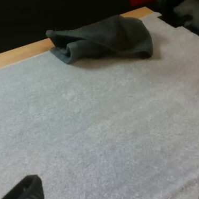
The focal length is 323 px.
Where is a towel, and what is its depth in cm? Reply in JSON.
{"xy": [105, 38], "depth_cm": 69.9}
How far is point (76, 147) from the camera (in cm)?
53.1
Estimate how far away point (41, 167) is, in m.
0.500
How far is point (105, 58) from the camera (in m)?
0.721
